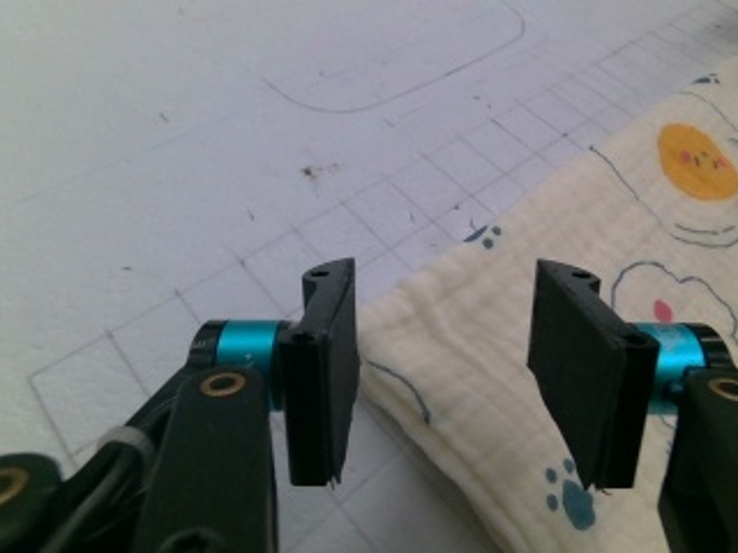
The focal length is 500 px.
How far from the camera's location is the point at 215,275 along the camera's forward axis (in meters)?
0.15

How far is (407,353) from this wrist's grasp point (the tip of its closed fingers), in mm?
18

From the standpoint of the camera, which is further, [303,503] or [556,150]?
[556,150]

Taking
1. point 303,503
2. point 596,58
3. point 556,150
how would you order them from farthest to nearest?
point 596,58 > point 556,150 > point 303,503

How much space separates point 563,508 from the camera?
0.387ft

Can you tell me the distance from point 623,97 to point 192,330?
8.32 inches

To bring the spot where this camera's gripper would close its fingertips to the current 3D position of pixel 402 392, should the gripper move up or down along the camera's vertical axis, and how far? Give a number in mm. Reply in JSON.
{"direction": "down", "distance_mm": 22}

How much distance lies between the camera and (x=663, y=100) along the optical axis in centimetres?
22.8

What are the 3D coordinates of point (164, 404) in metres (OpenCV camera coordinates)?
(-0.028, 0.018, 0.071)

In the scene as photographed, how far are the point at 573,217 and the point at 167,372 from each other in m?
0.14

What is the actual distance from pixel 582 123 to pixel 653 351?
6.66 inches

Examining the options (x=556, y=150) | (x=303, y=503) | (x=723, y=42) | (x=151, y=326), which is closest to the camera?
(x=303, y=503)

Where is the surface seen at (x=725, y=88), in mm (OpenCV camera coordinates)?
(166, -88, 223)

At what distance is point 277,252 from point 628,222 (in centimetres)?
12.3

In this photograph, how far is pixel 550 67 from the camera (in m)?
0.23

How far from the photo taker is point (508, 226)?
16.3 centimetres

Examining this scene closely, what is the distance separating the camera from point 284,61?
0.21 meters

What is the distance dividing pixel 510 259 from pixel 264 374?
0.10 metres

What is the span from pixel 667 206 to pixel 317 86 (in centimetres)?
14.4

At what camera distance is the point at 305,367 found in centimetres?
7.3

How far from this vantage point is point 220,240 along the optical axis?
0.508 ft

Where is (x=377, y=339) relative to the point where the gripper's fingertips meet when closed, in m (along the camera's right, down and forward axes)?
(-0.014, 0.008, 0.012)

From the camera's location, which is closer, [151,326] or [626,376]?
[626,376]

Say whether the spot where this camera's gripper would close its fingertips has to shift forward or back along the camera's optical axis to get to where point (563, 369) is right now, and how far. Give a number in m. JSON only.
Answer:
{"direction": "back", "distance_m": 0.027}

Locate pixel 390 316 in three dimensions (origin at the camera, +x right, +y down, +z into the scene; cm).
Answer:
(0.6, 1.0, 13.0)

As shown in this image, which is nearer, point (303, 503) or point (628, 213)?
point (303, 503)

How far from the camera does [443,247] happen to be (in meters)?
0.16
